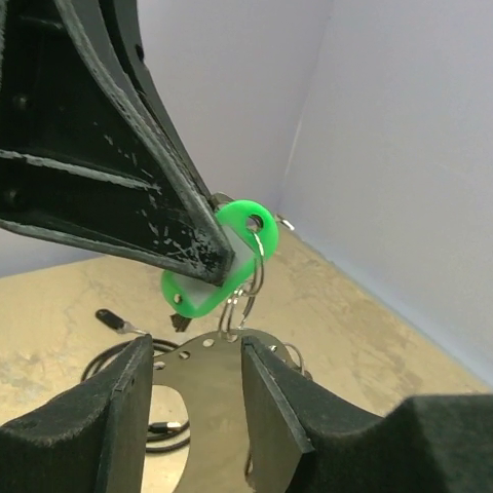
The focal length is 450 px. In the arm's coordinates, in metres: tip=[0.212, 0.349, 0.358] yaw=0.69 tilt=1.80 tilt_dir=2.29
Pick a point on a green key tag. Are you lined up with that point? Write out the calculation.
Green key tag: pixel (193, 297)
Where the gripper would land, going straight down: (197, 331)
Offset right in the picture ≈ -0.002 m
Offset up in the picture ≈ 0.008 m
Picture right, in the arm's axes = (cos(yaw), sin(yaw)) = (cos(0.69), sin(0.69)) = (0.771, 0.637)
Picture up, in the arm's axes = (-sin(yaw), cos(yaw)) = (-0.637, 0.771)
Move = offset right · picture right + offset up · picture up = -0.002 · (0.771, 0.637) + 0.008 · (-0.637, 0.771) = (-0.007, 0.005) m
Target = tip + move = (0.212, 0.349) + (-0.007, 0.005) = (0.205, 0.354) m
Length of the move = √((-0.007)² + 0.005²) = 0.009 m
Lined up (within 0.02 m)? 0.009 < 0.02, so yes
